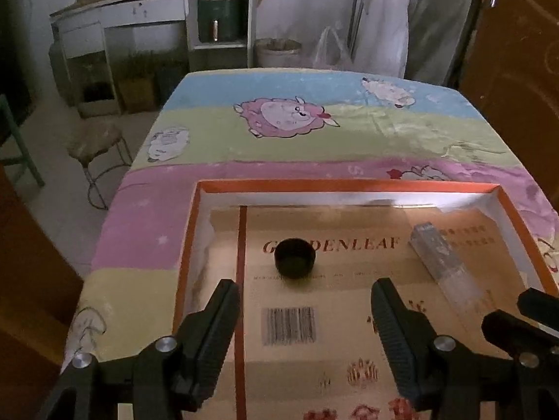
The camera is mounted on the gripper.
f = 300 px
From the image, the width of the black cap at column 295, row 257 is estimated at 2.9 cm.
